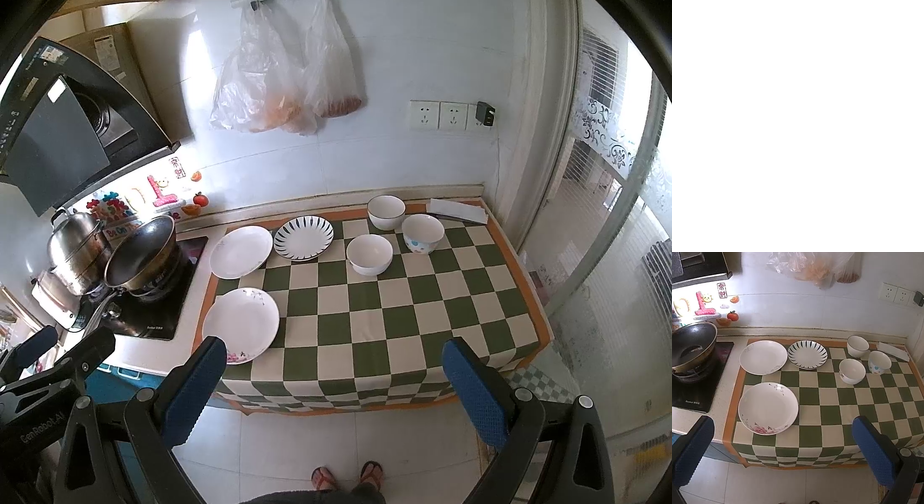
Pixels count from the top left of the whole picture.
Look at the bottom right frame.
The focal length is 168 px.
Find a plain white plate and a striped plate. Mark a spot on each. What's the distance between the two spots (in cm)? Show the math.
Plain white plate: pixel (763, 357), depth ≈ 73.4 cm
Striped plate: pixel (807, 354), depth ≈ 74.2 cm
Offset in the image plane ≈ 19.8 cm
Depth offset = 74.2 − 73.4 = 0.8 cm
Total distance = √(offset in the image plane² + depth offset²) = √(19.8² + 0.8²) = 19.8 cm
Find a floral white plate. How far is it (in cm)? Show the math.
Pixel: (768, 408)
Edge pixels: (738, 408), (798, 408)
Size in the image = 798 − 738 = 60 px
Actual size ≈ 20.1 cm
Distance = focal length × actual size / size in the image = 168 × 20.1 / 60 = 56.3 cm
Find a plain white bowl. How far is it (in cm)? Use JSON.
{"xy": [852, 371], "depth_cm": 64.7}
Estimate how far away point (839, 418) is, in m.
0.53
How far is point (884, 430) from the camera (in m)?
0.49
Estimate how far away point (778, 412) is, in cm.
55.2
